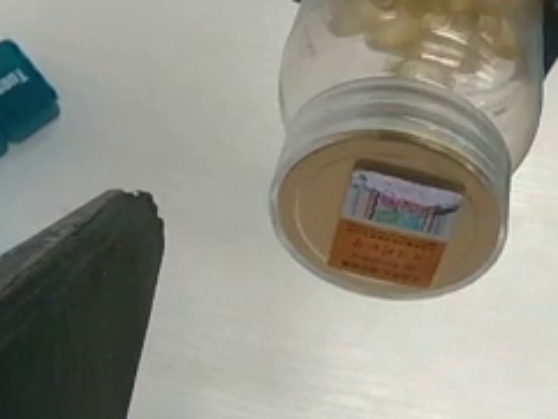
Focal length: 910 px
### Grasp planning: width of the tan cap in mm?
37 millimetres.

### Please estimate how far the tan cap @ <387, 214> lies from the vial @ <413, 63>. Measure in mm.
25 millimetres.

